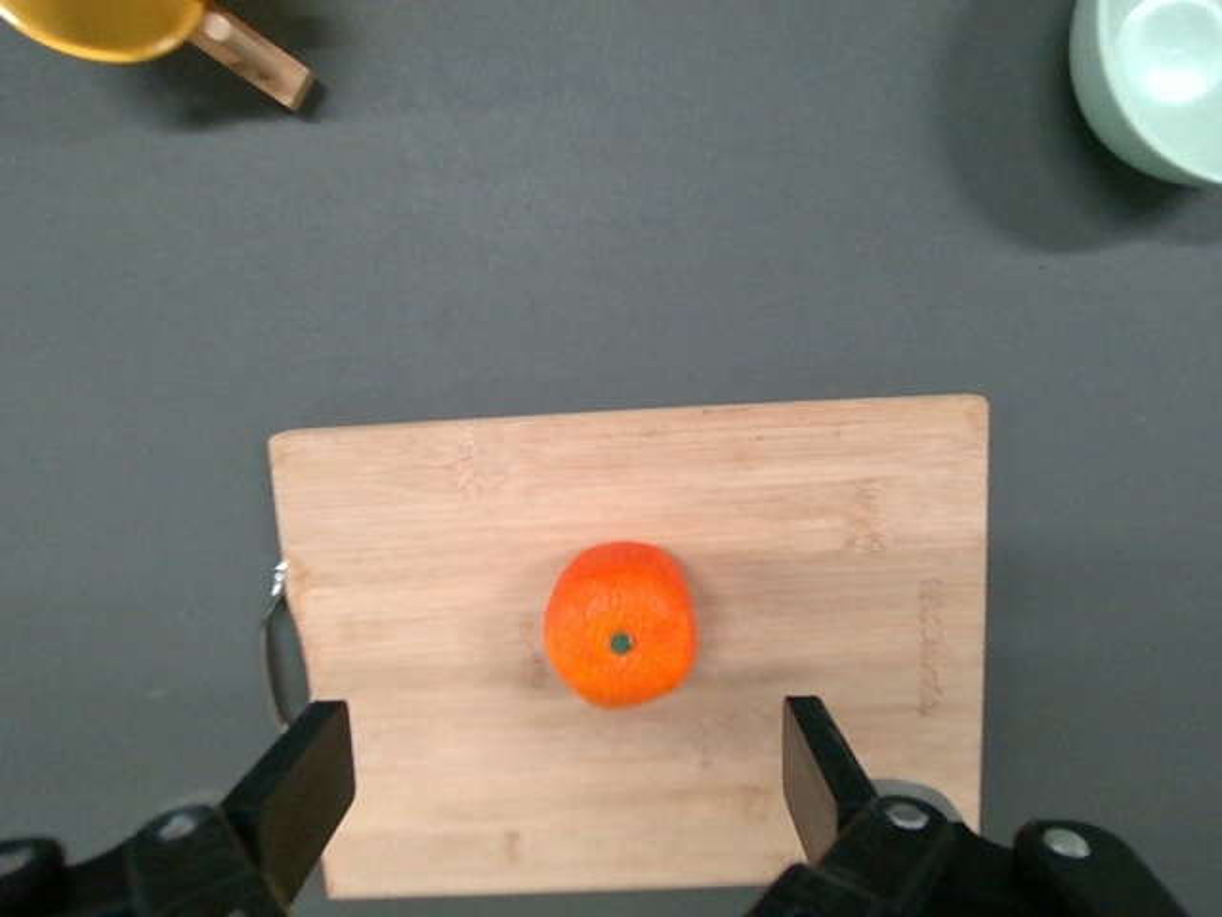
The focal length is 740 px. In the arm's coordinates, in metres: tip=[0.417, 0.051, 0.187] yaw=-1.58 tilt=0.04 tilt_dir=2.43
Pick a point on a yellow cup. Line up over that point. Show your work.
Yellow cup: pixel (111, 37)
Where the gripper would land: (599, 582)
Gap right in the picture: about -0.176 m
Gap up in the picture: about 0.211 m
Picture right, in the arm's axes = (cos(yaw), sin(yaw)) = (cos(-1.58), sin(-1.58)) = (-0.009, -1.000)
Picture up, in the arm's axes = (-sin(yaw), cos(yaw)) = (1.000, -0.009)
Move = gap right * picture right + gap up * picture up = -0.176 * (-0.009, -1.000) + 0.211 * (1.000, -0.009) = (0.213, 0.174) m
Target = tip + move = (0.417, 0.051) + (0.213, 0.174) = (0.630, 0.225) m
Length of the move = sqrt(0.213^2 + 0.174^2) = 0.275 m
Lined up to begin with (within 0.02 m)? 0.275 >= 0.02, so no
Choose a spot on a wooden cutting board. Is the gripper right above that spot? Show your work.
Wooden cutting board: pixel (821, 526)
Where the gripper would land: (599, 582)
Gap right in the picture: about 0.101 m
Gap up in the picture: about 0.011 m
Picture right, in the arm's axes = (cos(yaw), sin(yaw)) = (cos(-1.58), sin(-1.58)) = (-0.009, -1.000)
Picture up, in the arm's axes = (-sin(yaw), cos(yaw)) = (1.000, -0.009)
Move = gap right * picture right + gap up * picture up = 0.101 * (-0.009, -1.000) + 0.011 * (1.000, -0.009) = (0.010, -0.101) m
Target = tip + move = (0.417, 0.051) + (0.010, -0.101) = (0.427, -0.050) m
Length of the move = sqrt(0.010^2 + (-0.101)^2) = 0.101 m
Lined up (within 0.02 m)? 0.101 >= 0.02, so no
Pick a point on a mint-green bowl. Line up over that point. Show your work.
Mint-green bowl: pixel (1142, 56)
Where the gripper would land: (599, 582)
Gap right in the picture: about 0.235 m
Gap up in the picture: about 0.213 m
Picture right, in the arm's axes = (cos(yaw), sin(yaw)) = (cos(-1.58), sin(-1.58)) = (-0.009, -1.000)
Picture up, in the arm's axes = (-sin(yaw), cos(yaw)) = (1.000, -0.009)
Move = gap right * picture right + gap up * picture up = 0.235 * (-0.009, -1.000) + 0.213 * (1.000, -0.009) = (0.211, -0.237) m
Target = tip + move = (0.417, 0.051) + (0.211, -0.237) = (0.628, -0.186) m
Length of the move = sqrt(0.211^2 + (-0.237)^2) = 0.317 m
Lined up to begin with (within 0.02 m)? 0.317 >= 0.02, so no
